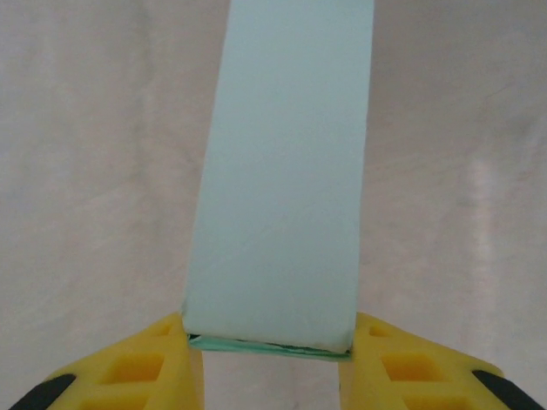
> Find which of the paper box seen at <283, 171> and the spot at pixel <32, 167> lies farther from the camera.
The spot at pixel <32, 167>.
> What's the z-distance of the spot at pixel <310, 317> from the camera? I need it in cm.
7.7 cm.
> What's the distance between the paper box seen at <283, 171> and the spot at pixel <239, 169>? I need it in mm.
11 mm.
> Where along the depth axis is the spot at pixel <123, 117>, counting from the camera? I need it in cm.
21.2 cm.
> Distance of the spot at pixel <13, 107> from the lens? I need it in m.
0.221 m.
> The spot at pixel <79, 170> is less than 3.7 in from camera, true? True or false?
False.
